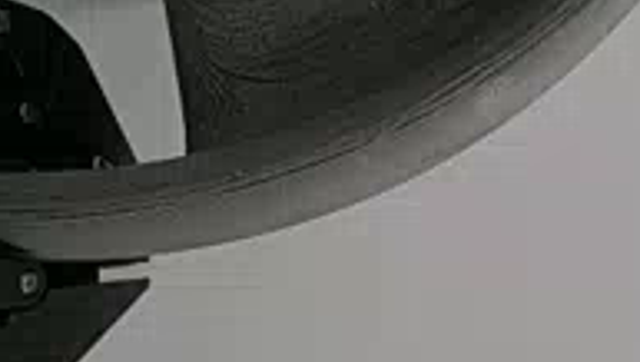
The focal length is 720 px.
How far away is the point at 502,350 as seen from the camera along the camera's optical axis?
1.243 feet

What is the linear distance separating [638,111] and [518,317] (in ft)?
0.430

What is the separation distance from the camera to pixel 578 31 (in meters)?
0.111

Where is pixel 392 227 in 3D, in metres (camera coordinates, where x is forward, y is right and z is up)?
(0.378, 0.039, -0.025)

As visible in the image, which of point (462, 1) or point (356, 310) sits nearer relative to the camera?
point (462, 1)

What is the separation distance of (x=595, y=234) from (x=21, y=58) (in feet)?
1.064

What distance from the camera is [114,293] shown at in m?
0.137

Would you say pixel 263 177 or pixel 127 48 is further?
pixel 127 48

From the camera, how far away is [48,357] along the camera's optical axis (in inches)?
4.97

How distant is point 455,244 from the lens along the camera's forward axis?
1.239 feet

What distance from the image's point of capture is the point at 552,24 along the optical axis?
0.357 ft

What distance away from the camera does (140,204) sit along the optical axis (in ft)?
0.367

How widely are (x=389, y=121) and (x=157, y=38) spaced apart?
0.951 feet

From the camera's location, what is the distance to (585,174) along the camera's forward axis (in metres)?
0.375

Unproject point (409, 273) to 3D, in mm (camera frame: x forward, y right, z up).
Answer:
(378, 48, -50)

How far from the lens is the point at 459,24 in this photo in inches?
5.02

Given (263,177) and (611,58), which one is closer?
(263,177)

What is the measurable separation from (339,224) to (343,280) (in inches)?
1.18

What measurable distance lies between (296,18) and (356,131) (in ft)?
0.120

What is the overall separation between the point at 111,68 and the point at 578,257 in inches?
10.30

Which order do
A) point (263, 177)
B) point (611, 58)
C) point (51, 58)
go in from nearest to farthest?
1. point (263, 177)
2. point (51, 58)
3. point (611, 58)

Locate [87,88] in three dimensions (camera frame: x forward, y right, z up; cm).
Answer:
(13.6, -4.0, 1.6)

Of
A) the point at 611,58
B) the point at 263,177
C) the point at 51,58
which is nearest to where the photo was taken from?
the point at 263,177
